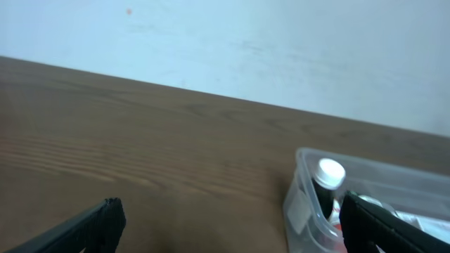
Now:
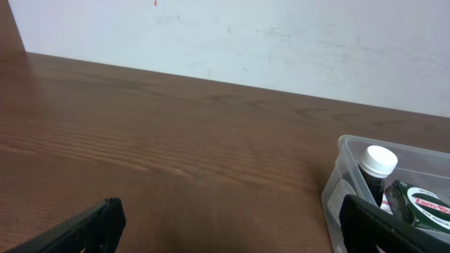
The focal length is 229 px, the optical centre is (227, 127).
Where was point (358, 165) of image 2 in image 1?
[312, 177]
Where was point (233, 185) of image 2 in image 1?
[199, 195]
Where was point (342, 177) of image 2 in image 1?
[299, 188]
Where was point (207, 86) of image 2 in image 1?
[180, 94]
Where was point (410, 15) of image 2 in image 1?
[367, 37]
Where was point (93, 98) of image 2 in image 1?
[61, 105]
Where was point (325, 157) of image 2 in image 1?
[289, 166]
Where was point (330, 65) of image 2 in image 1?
[299, 78]
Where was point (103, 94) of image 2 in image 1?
[71, 101]
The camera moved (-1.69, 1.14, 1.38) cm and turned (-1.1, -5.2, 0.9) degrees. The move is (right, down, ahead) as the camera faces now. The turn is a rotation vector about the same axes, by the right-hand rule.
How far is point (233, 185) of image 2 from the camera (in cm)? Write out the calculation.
Match in image 1: (199, 195)
Lens distortion: small
With the camera's turn undone = (199, 195) rotated by (1.1, 5.2, -0.9) degrees = (221, 190)
Shift in x = 221 - 233 = -12 px
Pixels from centre = 221 - 227 = -6 px
Depth = (focal length × move right - pixels from centre × move ahead) / shift = (229 × (-1.69) - (-6) × 1.38) / (-12) = (-387.01 - (-8.28)) / (-12) = -378.73 / (-12) = 31.6 cm
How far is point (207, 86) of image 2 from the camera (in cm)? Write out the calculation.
Match in image 1: (180, 94)
Lens distortion: small
With the camera's turn undone = (180, 94) rotated by (1.1, 5.2, -0.9) degrees = (201, 91)
Shift in x = 201 - 207 = -6 px, too small to triangulate
Depth by eye ≈ 58.6 cm
